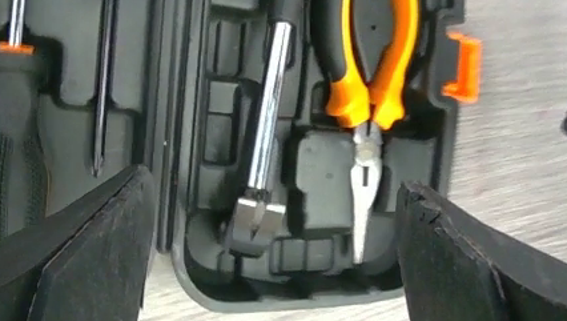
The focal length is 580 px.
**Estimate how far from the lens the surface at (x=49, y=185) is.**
The depth is 24.5 centimeters.

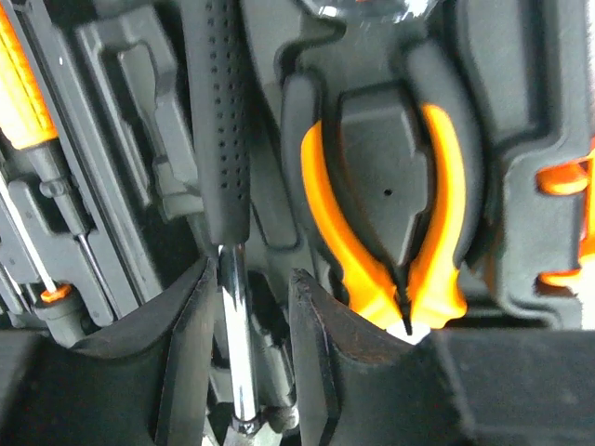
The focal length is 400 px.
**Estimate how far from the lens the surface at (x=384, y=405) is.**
The depth is 4.2 centimeters.

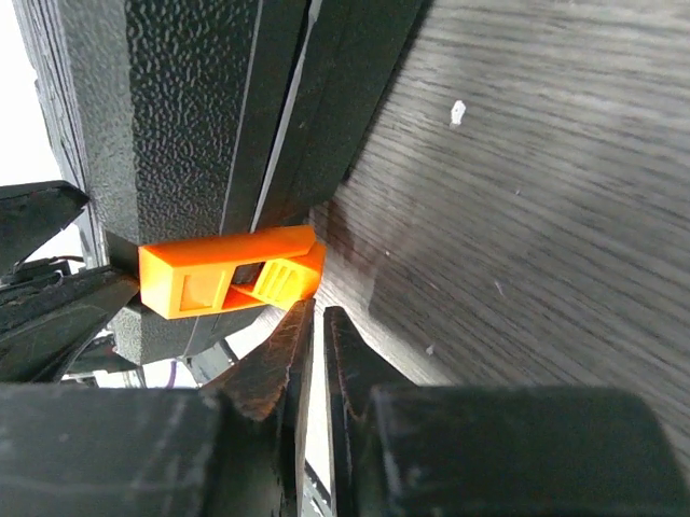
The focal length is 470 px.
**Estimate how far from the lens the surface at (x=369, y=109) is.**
The depth is 10.9 centimeters.

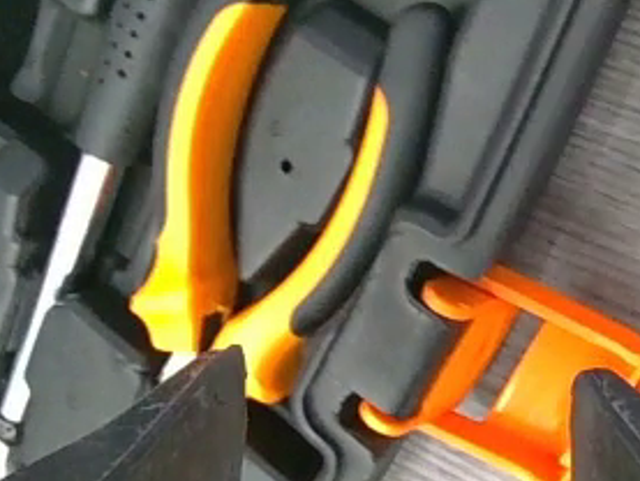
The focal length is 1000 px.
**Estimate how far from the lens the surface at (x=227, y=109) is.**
The depth is 20.0 centimeters.

